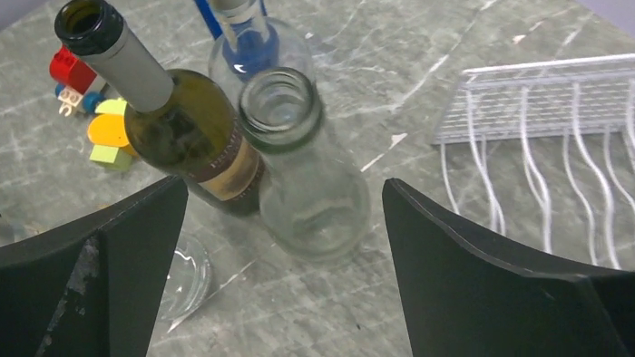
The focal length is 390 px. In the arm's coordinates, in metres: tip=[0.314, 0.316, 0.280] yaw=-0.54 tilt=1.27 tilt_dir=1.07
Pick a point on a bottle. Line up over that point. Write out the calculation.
Bottle: pixel (180, 120)
Where the gripper would land: (326, 258)
Offset right in the picture ≈ -0.078 m
Offset up in the picture ≈ 0.065 m
Picture right, in the arm's axes = (cos(yaw), sin(yaw)) = (cos(-0.54), sin(-0.54)) = (0.858, -0.514)
Picture up, in the arm's axes = (-sin(yaw), cos(yaw)) = (0.514, 0.858)
Move = offset right × picture right + offset up × picture up = -0.078 × (0.858, -0.514) + 0.065 × (0.514, 0.858) = (-0.034, 0.096) m
Target = tip + move = (0.314, 0.316) + (-0.034, 0.096) = (0.280, 0.412) m
Distance to move = √((-0.034)² + 0.096²) = 0.102 m
Already lined up (within 0.02 m)? 0.102 ≥ 0.02, so no
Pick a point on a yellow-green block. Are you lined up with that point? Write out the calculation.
Yellow-green block: pixel (109, 157)
Where the gripper would land: (326, 258)
Offset right in the picture ≈ -0.241 m
Offset up in the picture ≈ 0.110 m
Picture right, in the arm's axes = (cos(yaw), sin(yaw)) = (cos(-0.54), sin(-0.54)) = (0.858, -0.514)
Picture up, in the arm's axes = (-sin(yaw), cos(yaw)) = (0.514, 0.858)
Move = offset right × picture right + offset up × picture up = -0.241 × (0.858, -0.514) + 0.110 × (0.514, 0.858) = (-0.150, 0.218) m
Target = tip + move = (0.314, 0.316) + (-0.150, 0.218) = (0.164, 0.534) m
Distance to move = √((-0.150)² + 0.218²) = 0.265 m
Lined up (within 0.02 m)? 0.265 ≥ 0.02, so no
